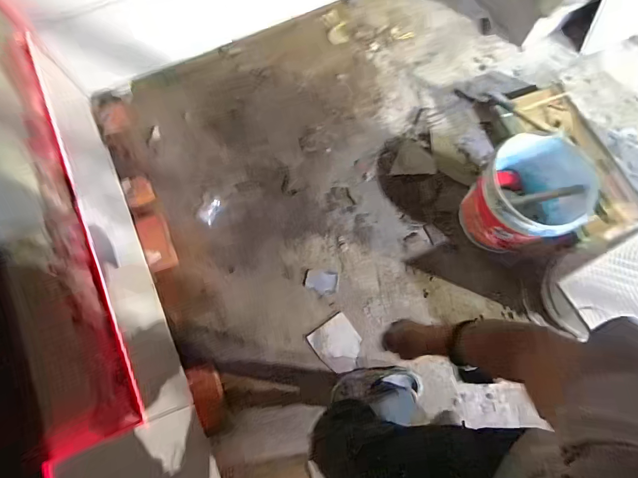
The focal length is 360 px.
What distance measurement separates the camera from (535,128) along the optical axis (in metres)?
1.340

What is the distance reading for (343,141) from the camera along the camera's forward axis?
1493 mm

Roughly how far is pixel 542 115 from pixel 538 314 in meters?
0.783

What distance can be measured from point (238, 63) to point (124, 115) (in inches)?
21.26

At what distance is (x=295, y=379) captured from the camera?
125.1 centimetres

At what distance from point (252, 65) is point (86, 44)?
64.5 cm

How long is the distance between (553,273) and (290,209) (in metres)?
1.002

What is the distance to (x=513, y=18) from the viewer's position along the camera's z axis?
1.683m

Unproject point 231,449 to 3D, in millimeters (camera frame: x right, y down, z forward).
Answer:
(-269, 668, 1176)

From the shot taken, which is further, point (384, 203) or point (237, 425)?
point (384, 203)

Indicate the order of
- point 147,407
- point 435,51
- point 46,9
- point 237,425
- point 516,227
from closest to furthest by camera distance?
point 147,407
point 516,227
point 237,425
point 46,9
point 435,51

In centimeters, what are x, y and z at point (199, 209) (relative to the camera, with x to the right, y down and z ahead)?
(-46.3, -11.6, 147.7)

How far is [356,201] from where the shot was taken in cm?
142.1

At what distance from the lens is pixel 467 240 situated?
1.328 meters

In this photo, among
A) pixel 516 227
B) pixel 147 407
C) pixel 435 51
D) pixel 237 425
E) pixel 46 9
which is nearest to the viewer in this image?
pixel 147 407

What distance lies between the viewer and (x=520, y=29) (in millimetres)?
1677

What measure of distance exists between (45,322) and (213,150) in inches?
37.86

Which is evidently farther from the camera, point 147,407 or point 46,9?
point 46,9

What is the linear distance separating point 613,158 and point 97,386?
6.017 ft

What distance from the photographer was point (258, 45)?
1677mm

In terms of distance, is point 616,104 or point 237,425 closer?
point 237,425

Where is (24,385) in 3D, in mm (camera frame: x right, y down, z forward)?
(-486, 244, 653)

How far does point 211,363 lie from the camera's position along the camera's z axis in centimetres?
126.4
